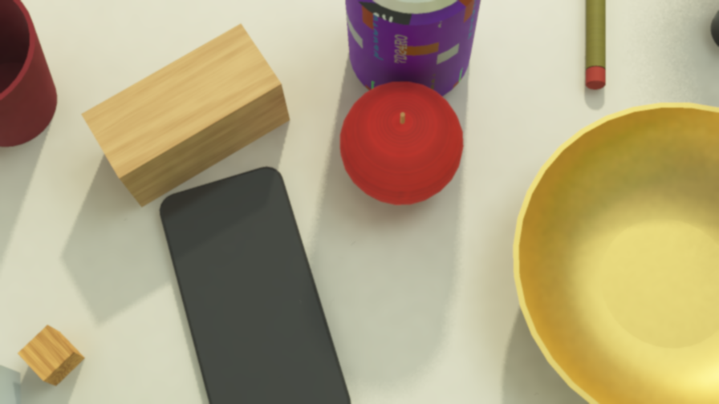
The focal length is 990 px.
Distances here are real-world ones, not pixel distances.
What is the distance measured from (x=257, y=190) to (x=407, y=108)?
0.356ft

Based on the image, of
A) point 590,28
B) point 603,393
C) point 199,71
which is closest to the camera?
point 603,393

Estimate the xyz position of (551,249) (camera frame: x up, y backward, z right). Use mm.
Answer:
(-27, -567, 110)

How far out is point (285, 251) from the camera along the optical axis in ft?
1.899

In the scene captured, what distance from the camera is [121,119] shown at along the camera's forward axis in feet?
1.829

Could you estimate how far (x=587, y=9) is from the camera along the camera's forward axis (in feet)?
2.039

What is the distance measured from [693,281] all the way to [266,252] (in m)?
0.248

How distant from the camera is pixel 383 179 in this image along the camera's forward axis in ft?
1.789

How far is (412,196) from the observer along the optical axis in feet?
1.818

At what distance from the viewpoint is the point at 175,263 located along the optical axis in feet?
1.897

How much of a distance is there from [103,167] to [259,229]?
0.107 meters

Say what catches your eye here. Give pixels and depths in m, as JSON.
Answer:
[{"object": "block", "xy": [188, 115], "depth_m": 0.557}]

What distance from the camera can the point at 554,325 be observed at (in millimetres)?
549

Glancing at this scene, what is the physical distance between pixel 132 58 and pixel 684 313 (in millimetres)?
370

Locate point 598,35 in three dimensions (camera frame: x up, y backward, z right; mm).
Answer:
(103, -612, 148)

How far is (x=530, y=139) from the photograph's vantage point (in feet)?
1.985

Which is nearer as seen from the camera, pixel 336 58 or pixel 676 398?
pixel 676 398

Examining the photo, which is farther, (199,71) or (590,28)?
(590,28)
